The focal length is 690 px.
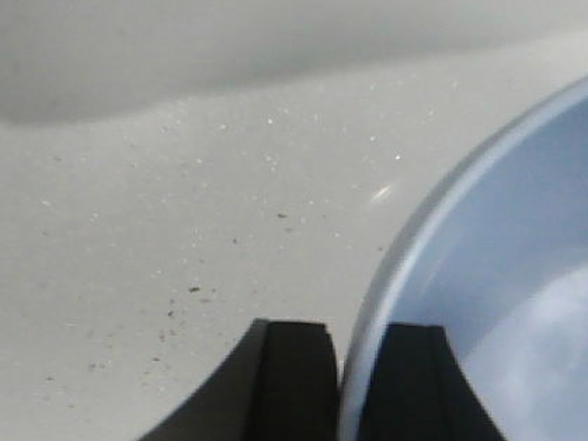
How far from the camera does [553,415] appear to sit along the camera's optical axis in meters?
0.16

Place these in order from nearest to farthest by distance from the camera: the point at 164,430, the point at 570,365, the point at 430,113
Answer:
1. the point at 164,430
2. the point at 570,365
3. the point at 430,113

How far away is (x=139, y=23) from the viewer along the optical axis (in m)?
0.21

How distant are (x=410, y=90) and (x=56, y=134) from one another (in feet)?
0.34

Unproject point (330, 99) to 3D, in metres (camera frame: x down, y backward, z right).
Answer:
(-0.036, -0.205, 0.011)

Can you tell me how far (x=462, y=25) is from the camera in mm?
204

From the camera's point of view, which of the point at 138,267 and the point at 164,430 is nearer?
the point at 164,430

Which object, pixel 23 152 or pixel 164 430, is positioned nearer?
pixel 164 430

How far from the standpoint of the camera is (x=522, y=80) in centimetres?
20.3

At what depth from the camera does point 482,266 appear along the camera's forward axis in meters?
0.15

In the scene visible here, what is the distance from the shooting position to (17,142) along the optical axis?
0.21 meters

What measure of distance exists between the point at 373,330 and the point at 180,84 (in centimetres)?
11.9

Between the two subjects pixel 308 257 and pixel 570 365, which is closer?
pixel 570 365

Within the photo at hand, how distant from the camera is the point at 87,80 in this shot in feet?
0.68

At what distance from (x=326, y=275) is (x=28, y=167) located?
0.301ft

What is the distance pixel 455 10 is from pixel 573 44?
37 millimetres

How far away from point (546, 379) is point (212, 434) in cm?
10.7

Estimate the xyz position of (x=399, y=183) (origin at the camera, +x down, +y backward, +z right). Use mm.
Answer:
(-11, -205, 32)

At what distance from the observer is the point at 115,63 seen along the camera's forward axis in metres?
0.21

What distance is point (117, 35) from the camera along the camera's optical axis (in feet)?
0.68

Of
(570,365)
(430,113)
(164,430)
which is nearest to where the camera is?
(164,430)

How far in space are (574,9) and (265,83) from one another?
9.6 centimetres

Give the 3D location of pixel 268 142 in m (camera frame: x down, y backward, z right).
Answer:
(-0.023, -0.206, -0.007)
